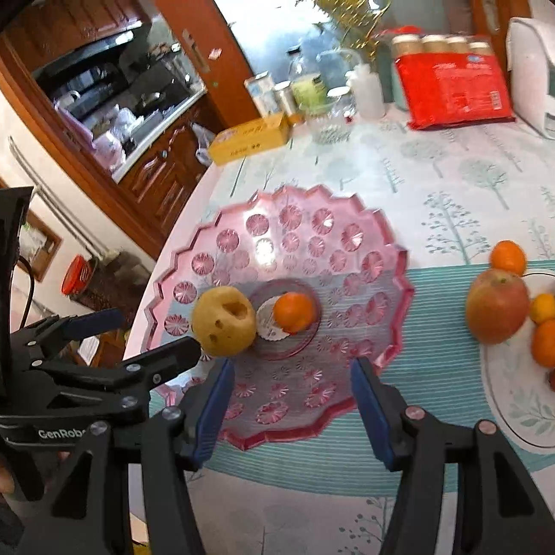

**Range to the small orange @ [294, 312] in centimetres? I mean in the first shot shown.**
Looking through the camera, the small orange @ [294, 312] is about 25 centimetres away.

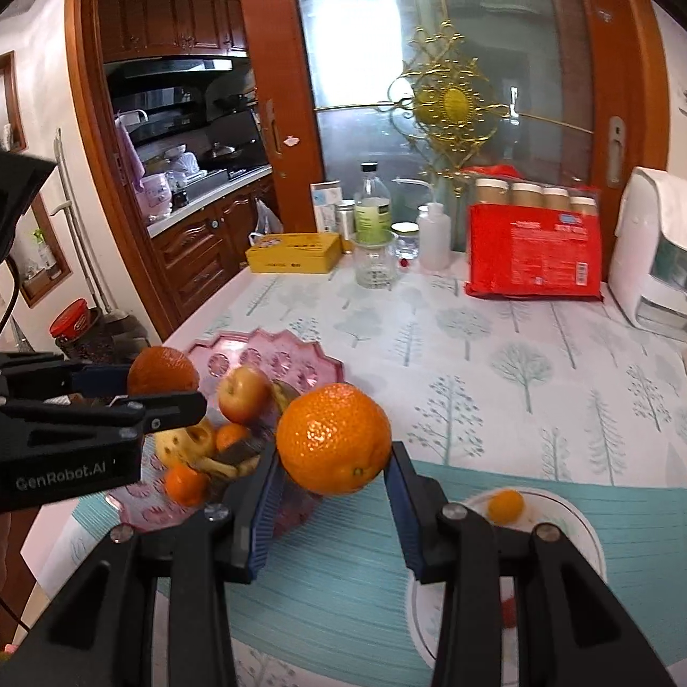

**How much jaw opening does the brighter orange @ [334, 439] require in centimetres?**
The physical width of the brighter orange @ [334, 439] comes out to 4 centimetres.

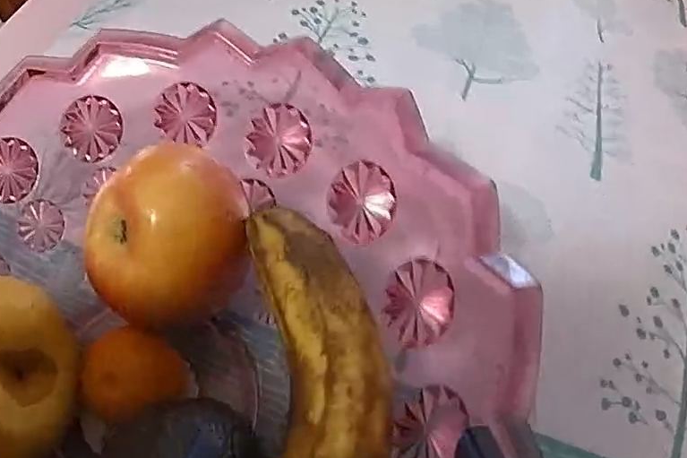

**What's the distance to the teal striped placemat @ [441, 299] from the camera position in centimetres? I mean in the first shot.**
Measured from the camera, the teal striped placemat @ [441, 299] is 24 centimetres away.

